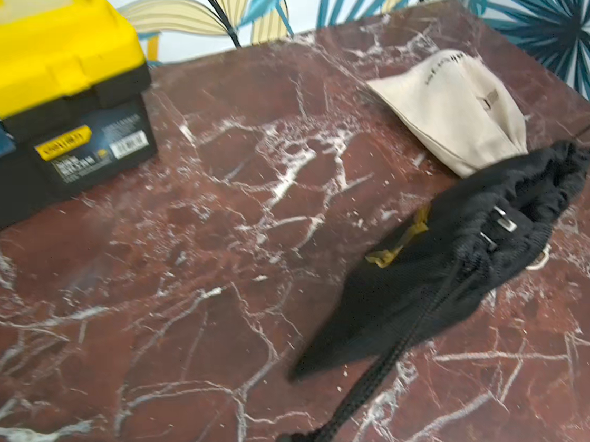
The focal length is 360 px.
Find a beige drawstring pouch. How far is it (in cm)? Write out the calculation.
Position in the image: (454, 104)
Edges: (421, 141), (493, 73)
Size in the image = sqrt((493 - 421)**2 + (141 - 73)**2) = 99 px
Real size ~ 13.6 cm
Depth = focal length * real size / size in the image = 360 * 13.6 / 99 = 49.5 cm
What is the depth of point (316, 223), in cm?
44.1
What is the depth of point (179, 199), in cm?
44.7
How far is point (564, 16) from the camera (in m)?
0.657
